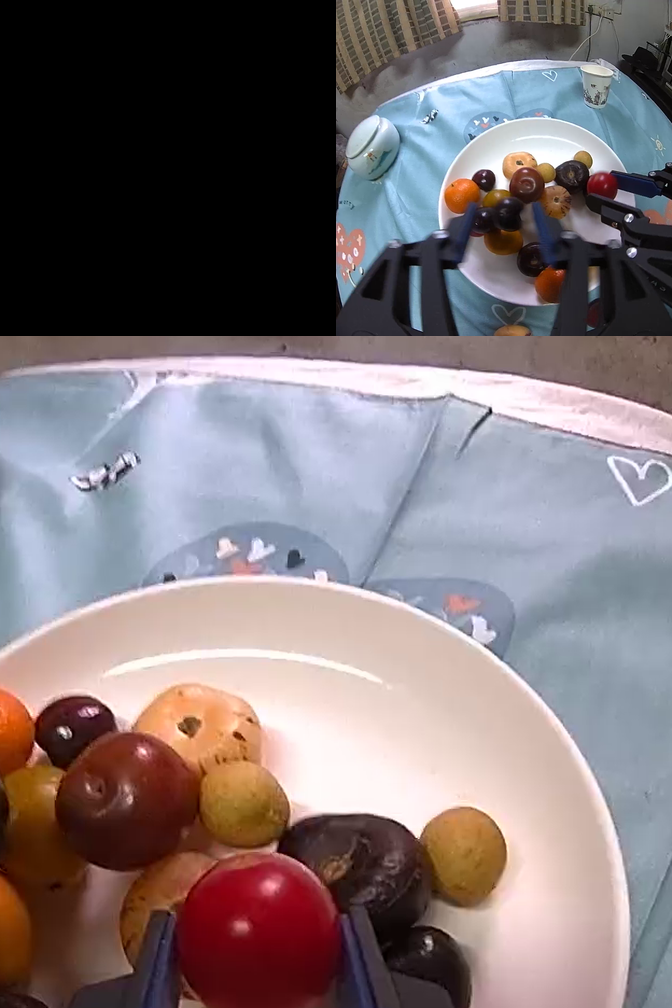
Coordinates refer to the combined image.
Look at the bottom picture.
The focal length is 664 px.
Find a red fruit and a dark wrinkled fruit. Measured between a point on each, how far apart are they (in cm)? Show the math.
Red fruit: at (261, 941), depth ≈ 10.8 cm
Dark wrinkled fruit: at (358, 863), depth ≈ 17.7 cm
Difference in the image plane ≈ 2.6 cm
Depth difference = 17.7 - 10.8 = 6.9 cm
Total distance = sqrt(difference in the image plane^2 + depth difference^2) = sqrt(2.6^2 + 6.9^2) = 7.4 cm
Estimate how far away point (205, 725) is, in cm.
21.2
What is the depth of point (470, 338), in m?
0.740
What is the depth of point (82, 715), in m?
0.232
